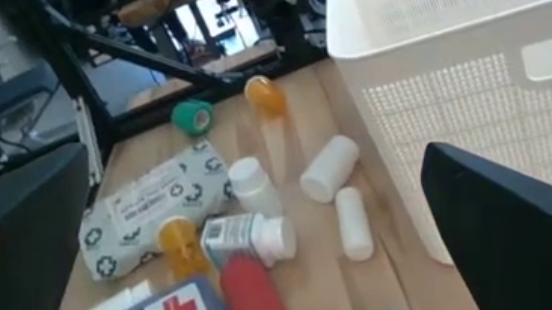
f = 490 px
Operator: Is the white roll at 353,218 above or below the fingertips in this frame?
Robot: below
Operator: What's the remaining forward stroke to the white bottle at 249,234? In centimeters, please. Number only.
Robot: 28.4
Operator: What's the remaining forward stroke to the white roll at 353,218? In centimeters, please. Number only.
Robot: 28.6
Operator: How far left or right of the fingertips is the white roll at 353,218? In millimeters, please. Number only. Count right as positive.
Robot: 109
